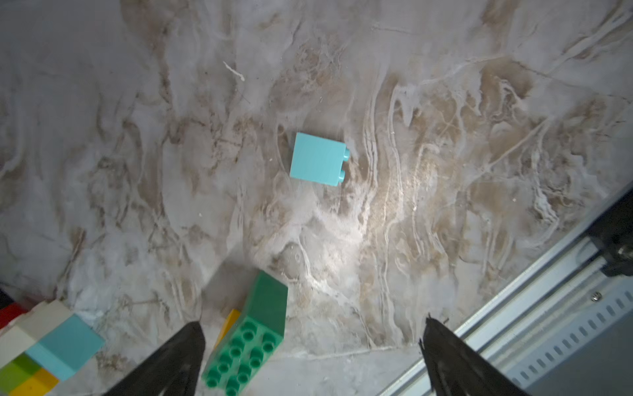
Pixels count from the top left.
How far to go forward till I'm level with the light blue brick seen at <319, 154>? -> Approx. 4 in.
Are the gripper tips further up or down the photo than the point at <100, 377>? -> Up.
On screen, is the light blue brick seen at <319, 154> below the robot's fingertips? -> No.
